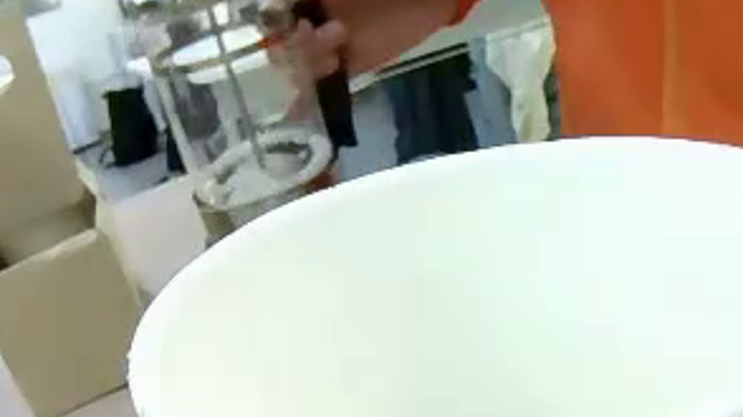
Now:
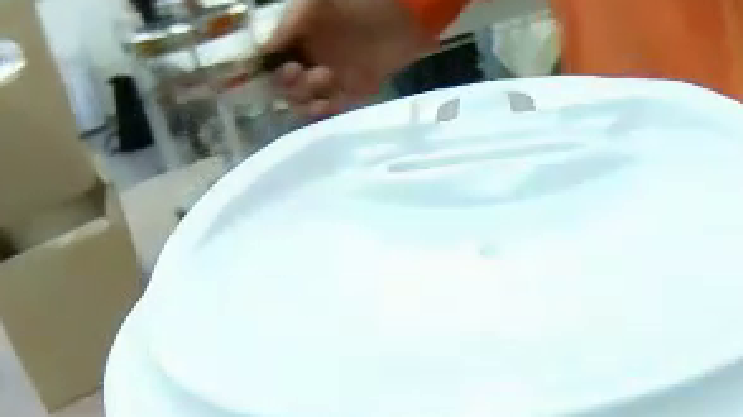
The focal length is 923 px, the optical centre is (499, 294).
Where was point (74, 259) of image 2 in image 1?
[62, 270]
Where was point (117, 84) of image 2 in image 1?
[111, 99]
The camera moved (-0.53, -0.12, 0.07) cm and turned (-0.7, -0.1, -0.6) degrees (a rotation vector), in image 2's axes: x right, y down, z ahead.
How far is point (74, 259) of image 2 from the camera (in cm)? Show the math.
Match in image 1: (62, 270)
Lens distortion: too large to triangulate
Depth ≈ 46.0 cm
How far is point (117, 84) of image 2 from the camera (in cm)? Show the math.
Match in image 1: (111, 99)
Lens distortion: too large to triangulate
Depth ≈ 465.0 cm
